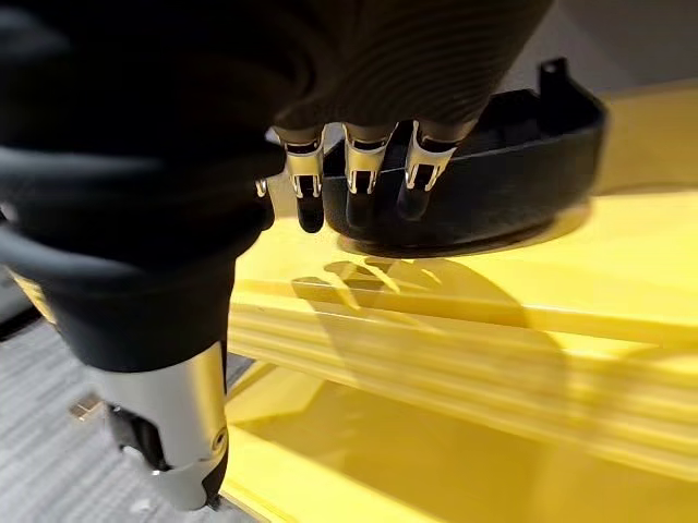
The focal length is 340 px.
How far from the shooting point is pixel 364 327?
16.5 cm

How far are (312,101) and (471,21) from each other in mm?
33

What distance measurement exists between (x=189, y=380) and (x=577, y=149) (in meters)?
0.18

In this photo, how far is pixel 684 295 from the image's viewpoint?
114mm

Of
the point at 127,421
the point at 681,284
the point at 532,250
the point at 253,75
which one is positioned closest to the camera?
the point at 253,75

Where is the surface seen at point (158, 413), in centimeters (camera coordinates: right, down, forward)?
(-3.6, 2.8, 7.1)

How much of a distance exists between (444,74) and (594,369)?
11.2cm

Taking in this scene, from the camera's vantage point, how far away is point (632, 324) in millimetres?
110

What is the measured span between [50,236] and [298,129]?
0.233 feet

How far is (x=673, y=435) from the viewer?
0.12 metres

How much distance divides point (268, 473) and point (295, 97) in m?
0.56

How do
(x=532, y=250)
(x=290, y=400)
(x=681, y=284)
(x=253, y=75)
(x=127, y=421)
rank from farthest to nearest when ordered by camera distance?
(x=290, y=400) > (x=532, y=250) > (x=681, y=284) > (x=127, y=421) > (x=253, y=75)

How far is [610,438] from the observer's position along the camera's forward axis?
13.1 centimetres

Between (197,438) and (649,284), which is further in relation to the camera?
(649,284)

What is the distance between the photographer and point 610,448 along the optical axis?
0.433 feet

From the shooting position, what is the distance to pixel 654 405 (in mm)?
118

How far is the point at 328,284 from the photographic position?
179mm

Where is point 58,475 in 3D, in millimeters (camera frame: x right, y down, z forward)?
(-736, 530, 919)

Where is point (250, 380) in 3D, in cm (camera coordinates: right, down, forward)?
(-16.9, 21.2, 71.0)

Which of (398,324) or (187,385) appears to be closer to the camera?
(187,385)

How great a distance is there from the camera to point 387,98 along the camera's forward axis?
7.9 cm

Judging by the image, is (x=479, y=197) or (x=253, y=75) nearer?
(x=253, y=75)
